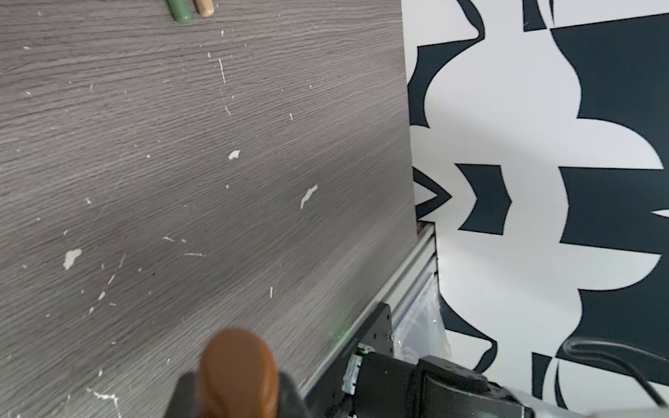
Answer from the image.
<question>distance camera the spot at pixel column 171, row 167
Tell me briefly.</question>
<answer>The spot at pixel column 171, row 167 appears at a camera distance of 26.0 centimetres.</answer>
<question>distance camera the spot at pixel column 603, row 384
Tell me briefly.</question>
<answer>The spot at pixel column 603, row 384 appears at a camera distance of 72.4 centimetres.</answer>
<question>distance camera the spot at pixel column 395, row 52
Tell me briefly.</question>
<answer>The spot at pixel column 395, row 52 appears at a camera distance of 58.4 centimetres.</answer>
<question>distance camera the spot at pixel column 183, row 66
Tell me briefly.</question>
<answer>The spot at pixel column 183, row 66 appears at a camera distance of 26.1 centimetres.</answer>
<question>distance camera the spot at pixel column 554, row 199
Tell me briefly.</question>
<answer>The spot at pixel column 554, row 199 appears at a camera distance of 66.8 centimetres.</answer>
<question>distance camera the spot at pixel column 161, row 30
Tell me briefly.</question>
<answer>The spot at pixel column 161, row 30 appears at a camera distance of 24.3 centimetres.</answer>
